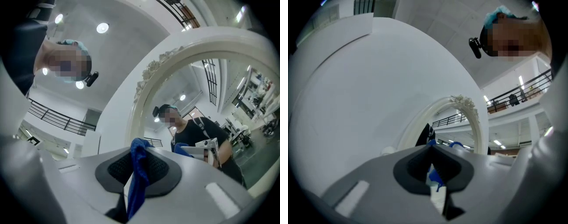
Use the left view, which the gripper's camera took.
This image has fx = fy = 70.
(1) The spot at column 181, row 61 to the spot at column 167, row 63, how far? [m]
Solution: 0.056
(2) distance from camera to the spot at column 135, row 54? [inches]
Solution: 108.0
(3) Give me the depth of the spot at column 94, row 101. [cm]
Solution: 378.2
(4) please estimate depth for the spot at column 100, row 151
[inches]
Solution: 30.7
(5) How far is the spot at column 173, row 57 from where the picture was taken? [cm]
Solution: 19.3
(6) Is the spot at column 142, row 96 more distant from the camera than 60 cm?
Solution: No.
